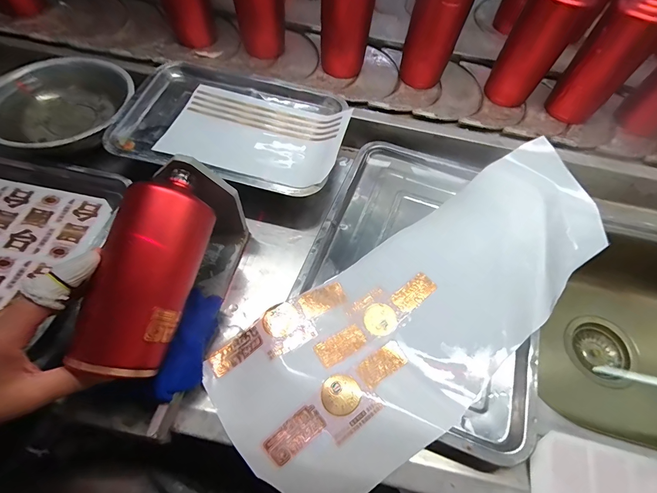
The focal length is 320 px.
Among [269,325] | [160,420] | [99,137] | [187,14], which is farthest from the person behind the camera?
[187,14]

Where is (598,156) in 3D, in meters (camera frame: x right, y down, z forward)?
(0.445, -0.148, 0.531)

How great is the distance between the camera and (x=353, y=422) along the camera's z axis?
1.047ft

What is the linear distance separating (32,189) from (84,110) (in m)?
0.165

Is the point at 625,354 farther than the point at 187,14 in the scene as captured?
No

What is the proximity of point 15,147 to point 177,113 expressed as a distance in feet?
0.678

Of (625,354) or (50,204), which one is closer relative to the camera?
(50,204)

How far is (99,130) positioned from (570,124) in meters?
0.755

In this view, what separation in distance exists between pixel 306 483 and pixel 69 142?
1.662 feet

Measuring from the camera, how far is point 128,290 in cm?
28.3

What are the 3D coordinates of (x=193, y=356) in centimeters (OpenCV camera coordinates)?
(-13.4, 10.9, 32.1)

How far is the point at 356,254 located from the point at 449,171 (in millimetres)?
216

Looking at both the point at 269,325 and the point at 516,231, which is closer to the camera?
the point at 269,325

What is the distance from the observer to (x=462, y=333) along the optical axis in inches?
15.81

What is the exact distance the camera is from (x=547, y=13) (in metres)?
0.460

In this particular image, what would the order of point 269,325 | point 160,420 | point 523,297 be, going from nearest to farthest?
point 160,420
point 269,325
point 523,297

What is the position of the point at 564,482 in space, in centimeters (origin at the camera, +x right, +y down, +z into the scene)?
(23.2, 23.2, 31.7)

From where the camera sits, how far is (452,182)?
506 mm

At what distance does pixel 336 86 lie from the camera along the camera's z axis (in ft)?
1.904

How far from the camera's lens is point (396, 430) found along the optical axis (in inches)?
12.62

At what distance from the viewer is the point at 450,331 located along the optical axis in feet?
1.333

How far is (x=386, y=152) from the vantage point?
0.524m

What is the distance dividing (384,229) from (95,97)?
50.2cm
